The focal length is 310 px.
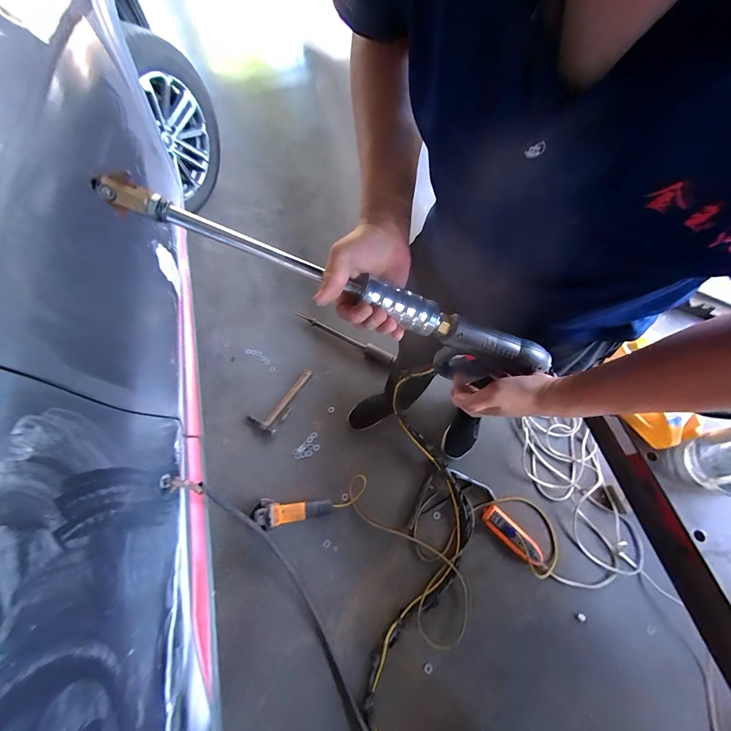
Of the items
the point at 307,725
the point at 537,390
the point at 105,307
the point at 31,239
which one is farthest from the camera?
the point at 307,725

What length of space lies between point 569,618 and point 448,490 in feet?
1.74

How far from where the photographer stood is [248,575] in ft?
3.44

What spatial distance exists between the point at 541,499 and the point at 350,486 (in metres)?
0.70

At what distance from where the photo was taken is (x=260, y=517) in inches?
40.87

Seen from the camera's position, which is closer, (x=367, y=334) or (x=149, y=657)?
(x=149, y=657)

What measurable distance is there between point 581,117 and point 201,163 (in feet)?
6.42

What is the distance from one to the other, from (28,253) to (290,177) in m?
1.76

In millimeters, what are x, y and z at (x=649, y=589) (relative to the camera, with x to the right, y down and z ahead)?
(927, 733, 1013)

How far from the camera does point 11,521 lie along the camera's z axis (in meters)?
0.35

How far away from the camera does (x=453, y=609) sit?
1009mm

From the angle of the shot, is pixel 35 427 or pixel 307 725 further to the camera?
pixel 307 725

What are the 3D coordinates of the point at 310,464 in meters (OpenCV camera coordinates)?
(-0.211, 0.380, 1.192)

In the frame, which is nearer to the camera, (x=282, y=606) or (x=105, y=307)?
(x=105, y=307)

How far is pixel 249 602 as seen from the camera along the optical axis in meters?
1.02

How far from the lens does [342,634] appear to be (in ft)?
3.27

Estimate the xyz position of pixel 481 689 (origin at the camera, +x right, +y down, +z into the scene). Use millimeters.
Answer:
(350, 975, 935)

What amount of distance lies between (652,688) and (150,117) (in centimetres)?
247.3

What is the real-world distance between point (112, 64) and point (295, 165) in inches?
48.55

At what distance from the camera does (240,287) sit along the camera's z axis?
1429 mm

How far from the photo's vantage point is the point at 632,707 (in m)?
0.94

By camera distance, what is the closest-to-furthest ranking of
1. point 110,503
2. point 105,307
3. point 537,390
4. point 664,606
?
1. point 537,390
2. point 110,503
3. point 105,307
4. point 664,606

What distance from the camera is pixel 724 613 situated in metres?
0.60
